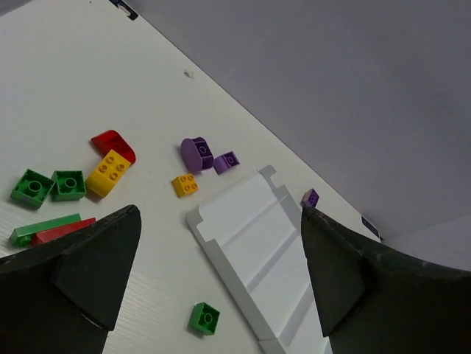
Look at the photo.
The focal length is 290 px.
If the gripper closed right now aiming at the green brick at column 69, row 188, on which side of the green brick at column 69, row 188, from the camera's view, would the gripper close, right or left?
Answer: Right.
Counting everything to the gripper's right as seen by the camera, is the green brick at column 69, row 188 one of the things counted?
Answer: No.
